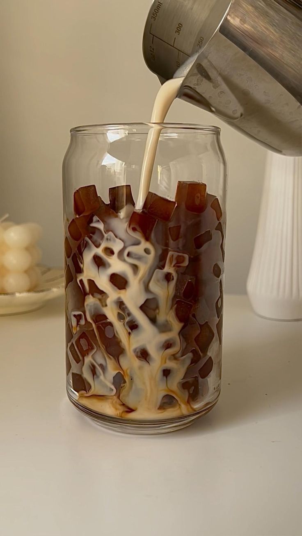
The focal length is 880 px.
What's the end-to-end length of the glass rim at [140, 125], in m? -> ~0.068 meters
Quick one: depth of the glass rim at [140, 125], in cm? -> ~39.9 centimeters
